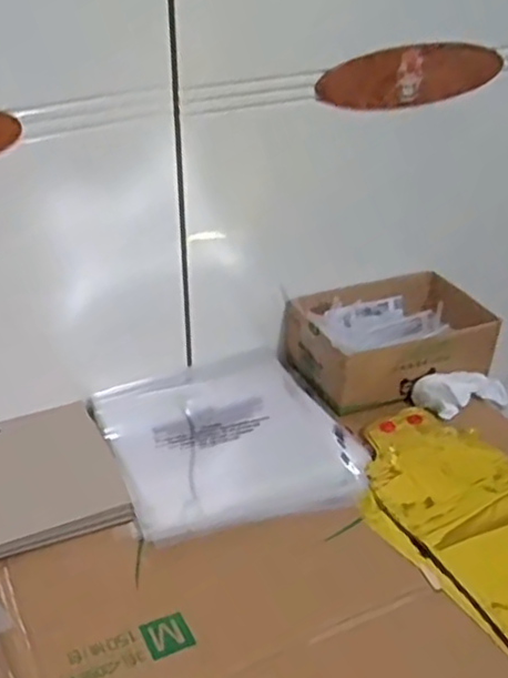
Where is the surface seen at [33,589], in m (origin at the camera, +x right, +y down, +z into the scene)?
(-0.170, 0.192, 0.522)

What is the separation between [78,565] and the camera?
1.786 ft

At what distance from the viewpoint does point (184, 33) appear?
62.2cm

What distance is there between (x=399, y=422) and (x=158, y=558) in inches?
11.03

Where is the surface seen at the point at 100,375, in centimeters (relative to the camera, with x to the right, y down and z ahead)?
(-15.8, 3.9, 73.6)

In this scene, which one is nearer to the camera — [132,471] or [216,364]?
[132,471]

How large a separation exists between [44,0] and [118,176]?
156 mm

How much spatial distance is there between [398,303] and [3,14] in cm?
47.6

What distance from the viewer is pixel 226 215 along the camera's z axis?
0.725m

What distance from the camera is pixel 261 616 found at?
0.509 m

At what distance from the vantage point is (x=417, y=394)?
0.730 metres

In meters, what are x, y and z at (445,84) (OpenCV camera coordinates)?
(0.175, -0.227, 0.729)

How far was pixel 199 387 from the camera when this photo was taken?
72.7 centimetres

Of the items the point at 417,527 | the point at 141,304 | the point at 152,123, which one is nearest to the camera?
the point at 417,527

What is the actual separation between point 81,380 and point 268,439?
206 mm

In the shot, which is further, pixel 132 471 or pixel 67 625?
pixel 132 471

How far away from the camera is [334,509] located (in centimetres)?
61.2

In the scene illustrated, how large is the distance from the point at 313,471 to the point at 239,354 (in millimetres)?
182

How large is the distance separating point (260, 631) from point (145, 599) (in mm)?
91

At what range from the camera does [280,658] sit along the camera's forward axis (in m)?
0.483

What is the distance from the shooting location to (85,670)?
46.5 cm

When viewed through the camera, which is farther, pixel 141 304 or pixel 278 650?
pixel 141 304

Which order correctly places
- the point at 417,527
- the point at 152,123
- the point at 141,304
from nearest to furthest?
the point at 417,527 → the point at 152,123 → the point at 141,304
